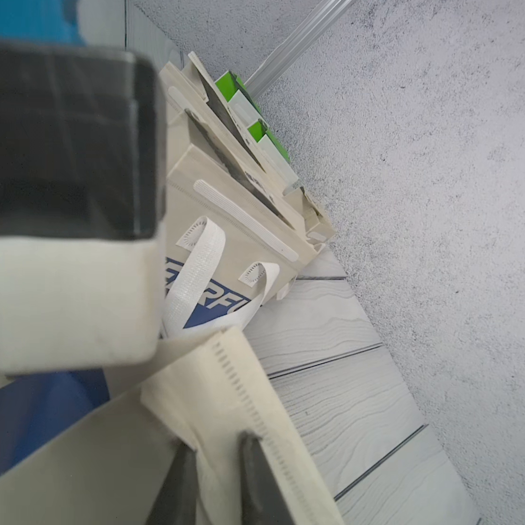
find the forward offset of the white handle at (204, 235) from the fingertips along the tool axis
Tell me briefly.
Around 16.9 centimetres to go.
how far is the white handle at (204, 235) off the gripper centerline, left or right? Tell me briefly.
For the white handle at (204, 235): 1.6 centimetres to the left.
